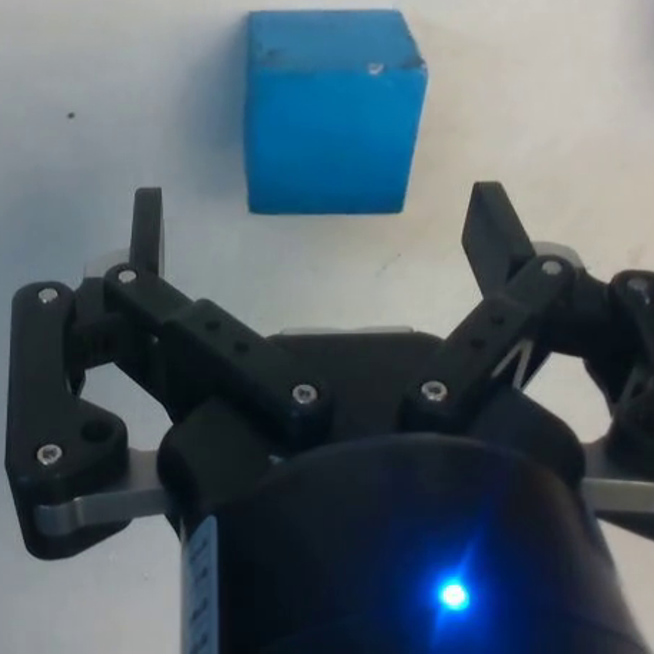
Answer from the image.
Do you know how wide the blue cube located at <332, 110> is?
Looks like 5.2 centimeters.
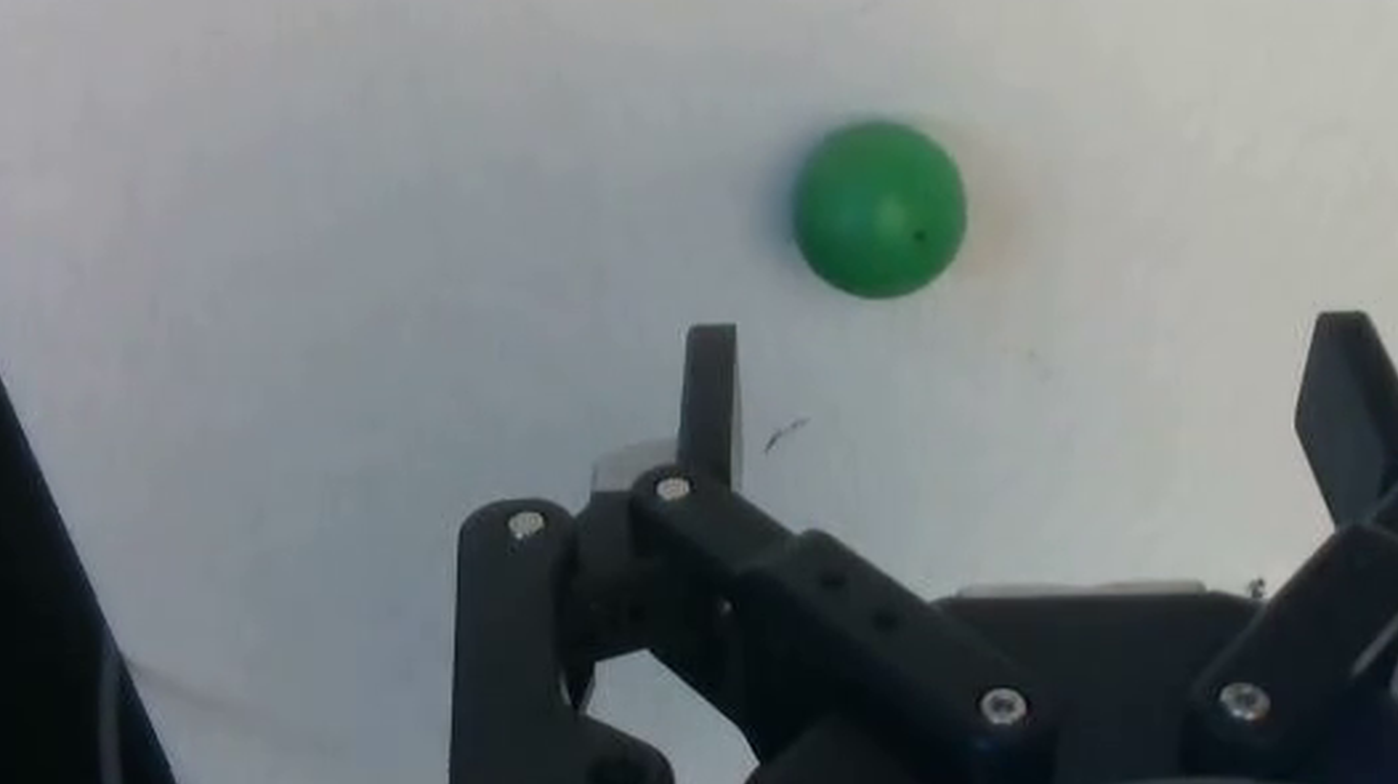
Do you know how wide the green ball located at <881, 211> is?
Looks like 4.2 centimeters.
